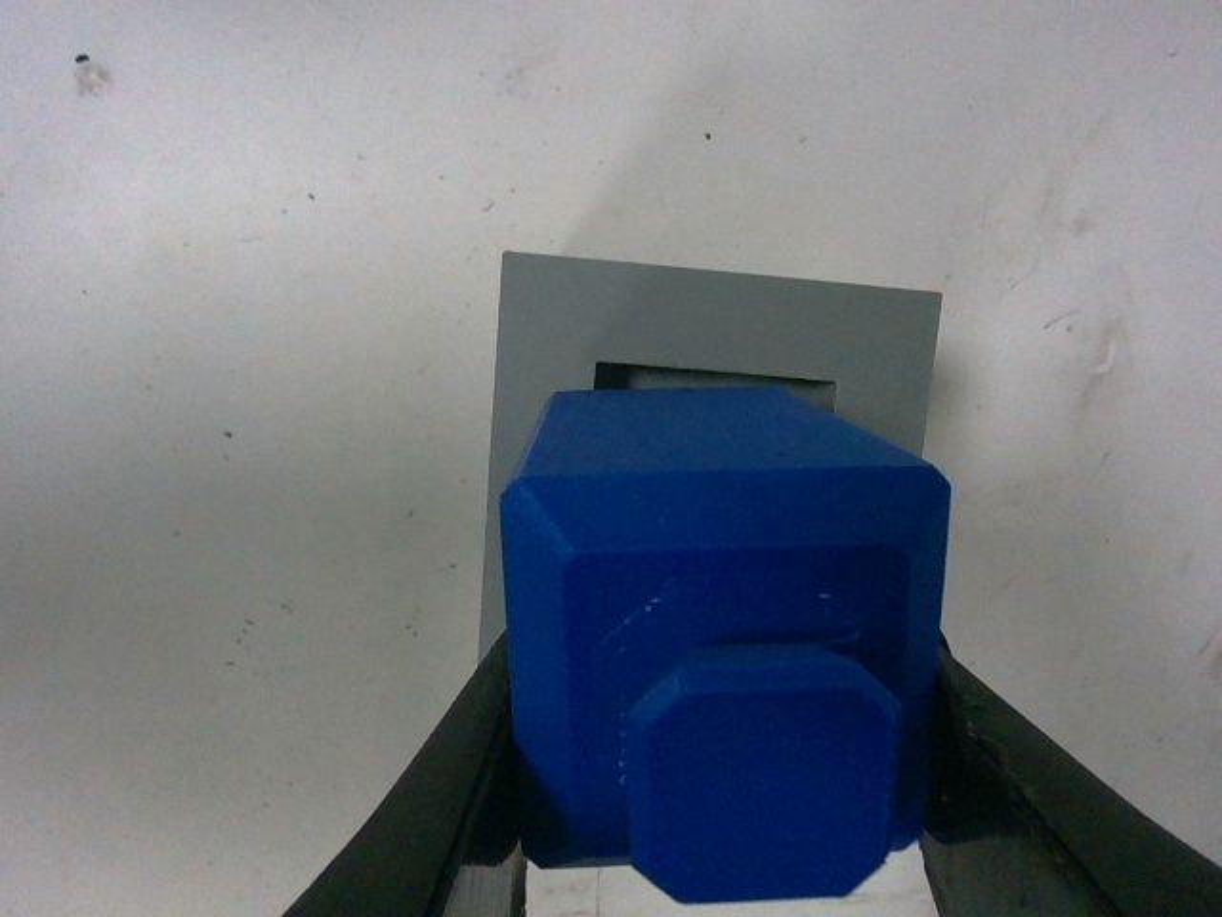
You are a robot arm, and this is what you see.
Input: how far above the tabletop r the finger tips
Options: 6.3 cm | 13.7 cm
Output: 13.7 cm
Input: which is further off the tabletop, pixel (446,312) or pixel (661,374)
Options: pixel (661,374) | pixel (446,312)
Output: pixel (661,374)
